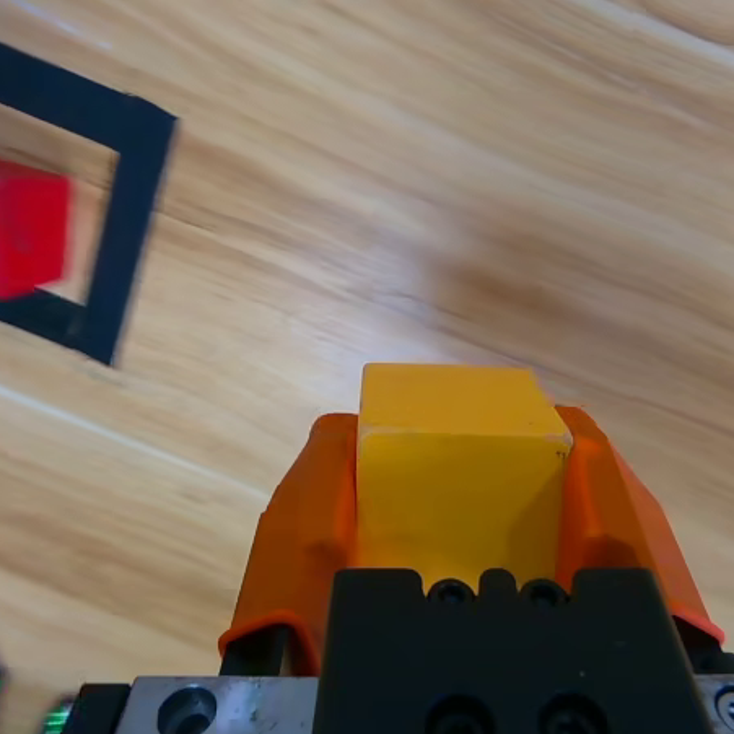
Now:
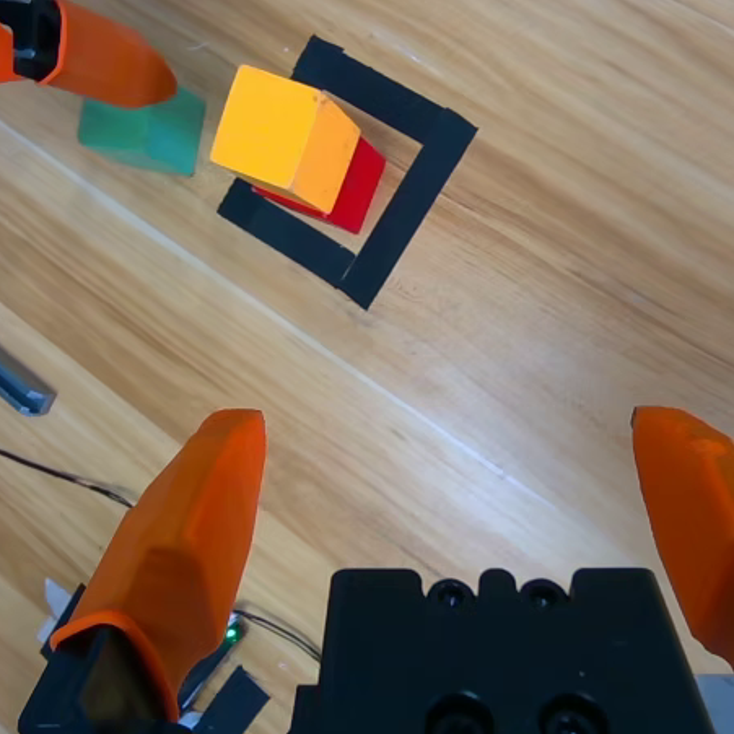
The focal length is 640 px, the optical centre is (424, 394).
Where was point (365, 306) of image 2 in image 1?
[108, 363]
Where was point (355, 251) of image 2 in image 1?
[78, 300]
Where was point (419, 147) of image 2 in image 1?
[113, 154]
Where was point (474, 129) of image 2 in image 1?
[172, 118]
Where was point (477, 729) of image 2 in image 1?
on the gripper
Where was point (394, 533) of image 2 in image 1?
[223, 595]
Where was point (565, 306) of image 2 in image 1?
[342, 329]
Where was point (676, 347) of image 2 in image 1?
[475, 356]
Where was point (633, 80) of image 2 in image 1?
[359, 25]
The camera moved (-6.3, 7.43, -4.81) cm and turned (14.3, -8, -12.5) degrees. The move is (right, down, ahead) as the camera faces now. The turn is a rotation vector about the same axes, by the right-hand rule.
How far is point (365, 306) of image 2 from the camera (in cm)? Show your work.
In image 1: (108, 363)
Lens distortion: small
With the camera's turn undone = (108, 363) rotated by (-14.3, 8, 12.5) degrees = (207, 465)
Parallax in y = 465 - 306 = 159 px
Pixels from centre = 465 - 394 = 71 px
Depth = (focal length · move down - pixels from centre · move ahead) / parallax = (640 · 7.43 - 71 · (-4.81)) / 159 = (4755.2 - (-341.51)) / 159 = 5096.71 / 159 = 32.1 cm
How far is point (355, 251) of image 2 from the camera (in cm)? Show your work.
In image 1: (78, 300)
Lens distortion: small
With the camera's turn undone = (78, 300) rotated by (-14.3, 8, 12.5) degrees = (200, 402)
Parallax in x = 200 - 355 = -155 px
Pixels from centre = 200 - 424 = -224 px
Depth = (focal length · move right - pixels from centre · move ahead) / parallax = (640 · (-6.3) - (-224) · (-4.81)) / (-155) = (-4032 - 1077.44) / (-155) = -5109.44 / (-155) = 33.0 cm
